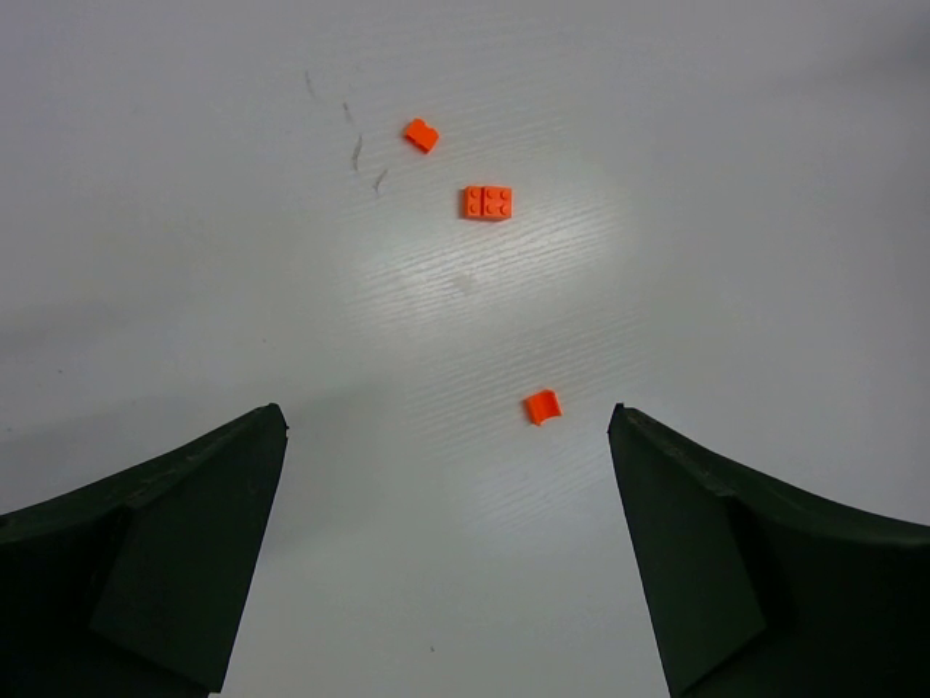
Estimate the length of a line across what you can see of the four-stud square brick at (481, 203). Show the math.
Physical size ≈ 2.8 cm
Edge pixels: (459, 203), (512, 203)
Size in the image = 512 - 459 = 53 px
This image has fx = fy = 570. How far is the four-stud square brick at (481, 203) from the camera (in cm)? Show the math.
Depth = focal length × physical size / size in the image = 570 × 2.8 / 53 = 30.1 cm
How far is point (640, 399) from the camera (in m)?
0.354
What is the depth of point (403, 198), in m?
0.301
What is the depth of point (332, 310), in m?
0.293
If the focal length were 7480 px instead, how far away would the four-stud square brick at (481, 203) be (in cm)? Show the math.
Depth = focal length × physical size / size in the image = 7480 × 2.8 / 53 = 395.2 cm
